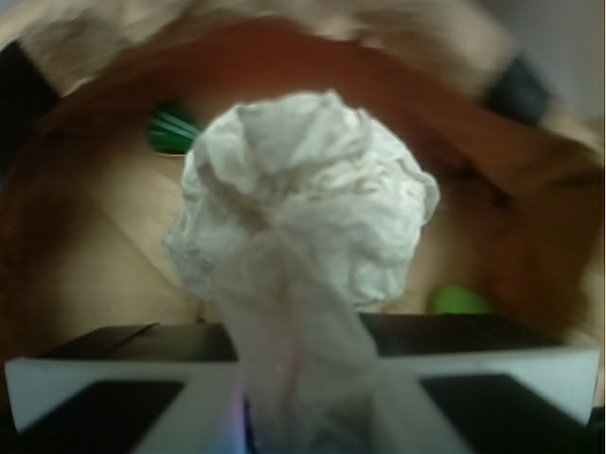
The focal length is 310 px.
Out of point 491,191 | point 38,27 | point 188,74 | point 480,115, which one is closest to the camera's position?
point 38,27

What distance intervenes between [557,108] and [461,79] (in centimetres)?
3.0

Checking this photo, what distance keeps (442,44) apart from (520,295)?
0.132 meters

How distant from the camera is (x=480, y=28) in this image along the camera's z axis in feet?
0.297

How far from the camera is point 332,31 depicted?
10.4 cm

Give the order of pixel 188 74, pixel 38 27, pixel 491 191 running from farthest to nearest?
pixel 491 191 → pixel 188 74 → pixel 38 27

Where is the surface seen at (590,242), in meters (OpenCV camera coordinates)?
(0.099, 0.004, 0.093)

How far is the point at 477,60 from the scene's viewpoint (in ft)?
0.300

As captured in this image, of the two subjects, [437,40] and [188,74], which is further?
[188,74]

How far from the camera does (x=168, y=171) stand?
16.7 cm

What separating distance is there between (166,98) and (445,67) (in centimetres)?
13.2

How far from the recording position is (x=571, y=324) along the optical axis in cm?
9.9

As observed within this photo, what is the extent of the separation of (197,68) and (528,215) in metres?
0.163

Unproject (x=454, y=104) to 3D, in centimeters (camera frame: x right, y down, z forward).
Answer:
(6.0, -4.6, 10.9)

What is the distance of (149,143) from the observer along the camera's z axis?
0.165 meters

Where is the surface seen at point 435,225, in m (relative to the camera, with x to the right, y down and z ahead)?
(0.093, -0.004, 0.196)

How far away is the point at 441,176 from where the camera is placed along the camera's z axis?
19.6 centimetres

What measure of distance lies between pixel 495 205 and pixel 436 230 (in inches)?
1.42

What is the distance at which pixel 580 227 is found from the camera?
0.097 meters

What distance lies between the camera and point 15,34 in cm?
7.4

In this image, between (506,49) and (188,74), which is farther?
(188,74)

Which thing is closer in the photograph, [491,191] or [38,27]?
[38,27]

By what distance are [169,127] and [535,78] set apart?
15.9 centimetres
